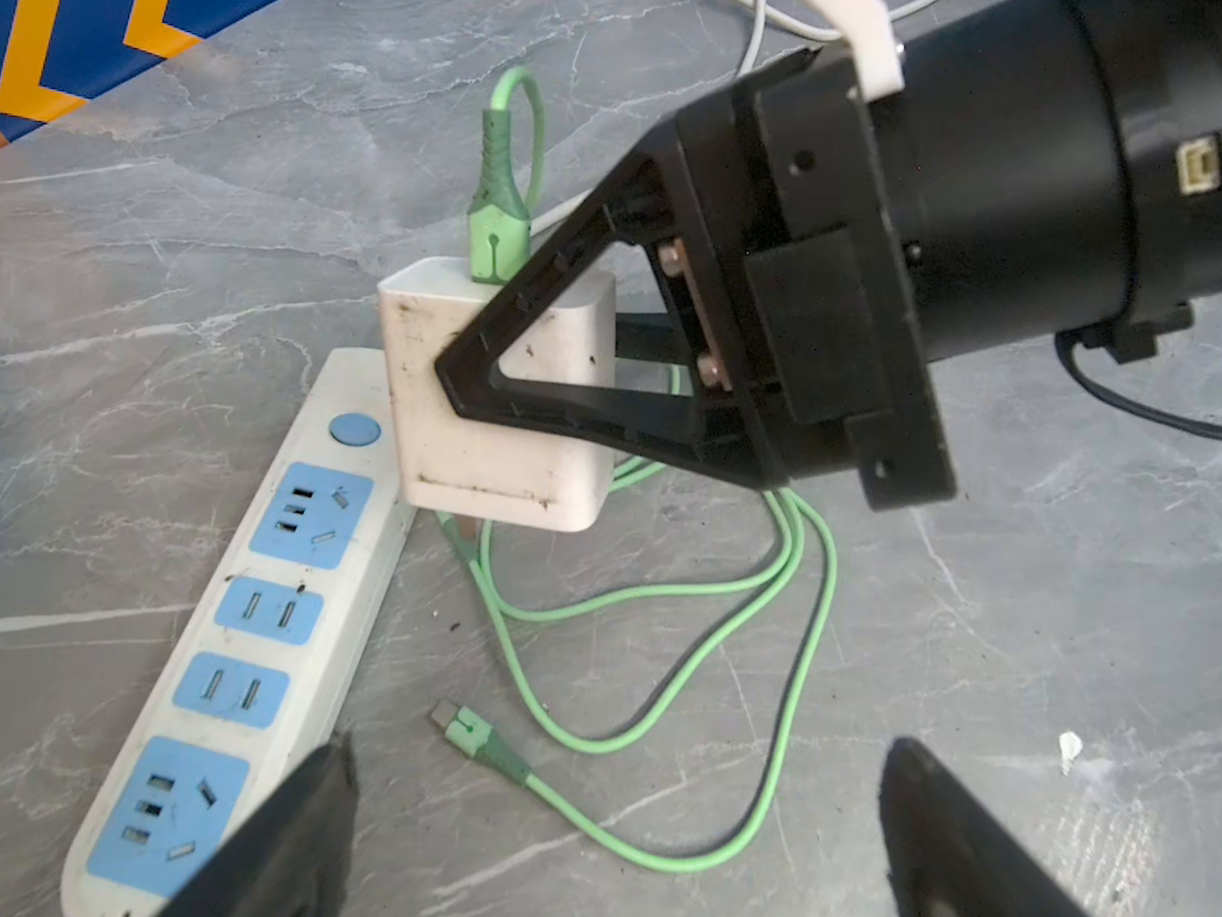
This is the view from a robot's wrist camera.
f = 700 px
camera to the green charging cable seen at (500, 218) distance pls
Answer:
0.163 meters
